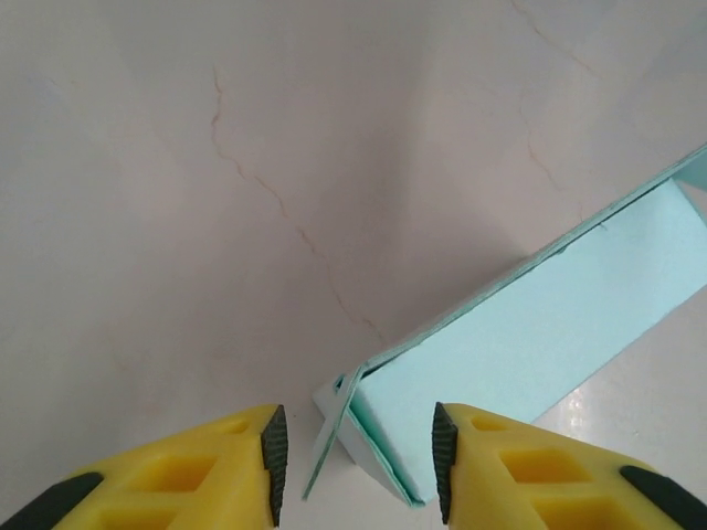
the point at 235,61 camera distance (mm)	294
the point at 343,87 camera range (mm)	296
farther target (the point at 196,252, the point at 556,170)	point at 556,170
the point at 421,261 range from camera (mm)	256
the point at 608,81 observed depth (mm)	329
camera-to-point at 295,220 distance (mm)	257
